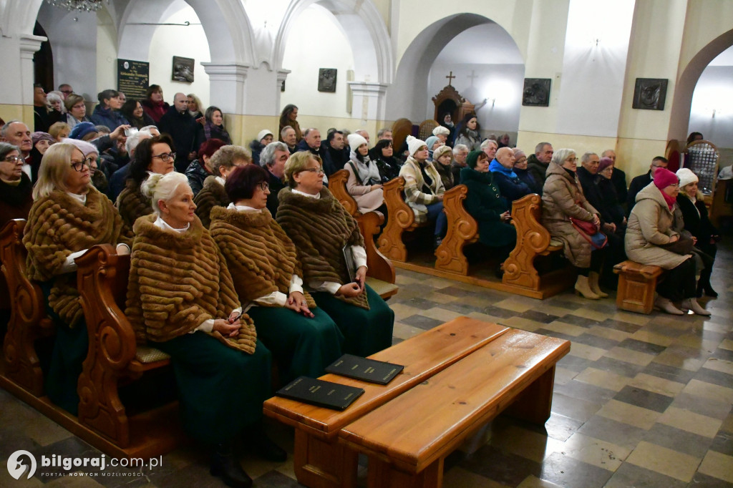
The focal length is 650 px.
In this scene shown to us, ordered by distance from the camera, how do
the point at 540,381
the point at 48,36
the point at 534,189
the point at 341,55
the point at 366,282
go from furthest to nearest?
the point at 341,55
the point at 48,36
the point at 534,189
the point at 366,282
the point at 540,381

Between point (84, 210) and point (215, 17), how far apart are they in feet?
22.1

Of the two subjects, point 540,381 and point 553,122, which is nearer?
point 540,381

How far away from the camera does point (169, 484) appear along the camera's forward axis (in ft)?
8.99

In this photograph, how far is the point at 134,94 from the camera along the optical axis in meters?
11.9

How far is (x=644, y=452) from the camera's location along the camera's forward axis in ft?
10.7

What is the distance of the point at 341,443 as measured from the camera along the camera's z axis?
7.55 ft

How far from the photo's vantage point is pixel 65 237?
3072 millimetres

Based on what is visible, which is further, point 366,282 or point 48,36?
point 48,36

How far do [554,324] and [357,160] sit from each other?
297 centimetres

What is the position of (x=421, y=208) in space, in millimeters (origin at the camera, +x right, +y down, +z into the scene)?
(575, -372, 6848)

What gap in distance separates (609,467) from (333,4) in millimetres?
9404

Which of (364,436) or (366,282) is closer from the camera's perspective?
(364,436)

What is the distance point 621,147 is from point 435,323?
240 inches

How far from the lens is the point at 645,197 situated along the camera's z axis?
5672 mm

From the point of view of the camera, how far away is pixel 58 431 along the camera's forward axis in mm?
3094

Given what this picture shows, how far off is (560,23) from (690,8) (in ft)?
5.86

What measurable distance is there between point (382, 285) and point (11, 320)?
2159mm

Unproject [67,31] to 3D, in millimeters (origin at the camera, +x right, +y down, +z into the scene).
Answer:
(-5163, -3679, 11273)

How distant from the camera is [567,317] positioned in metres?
5.56

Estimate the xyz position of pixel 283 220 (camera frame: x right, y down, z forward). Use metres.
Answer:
(-0.46, -0.13, 3.62)

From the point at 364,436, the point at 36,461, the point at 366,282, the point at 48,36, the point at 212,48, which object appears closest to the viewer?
the point at 364,436

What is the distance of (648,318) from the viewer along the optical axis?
5.63 metres
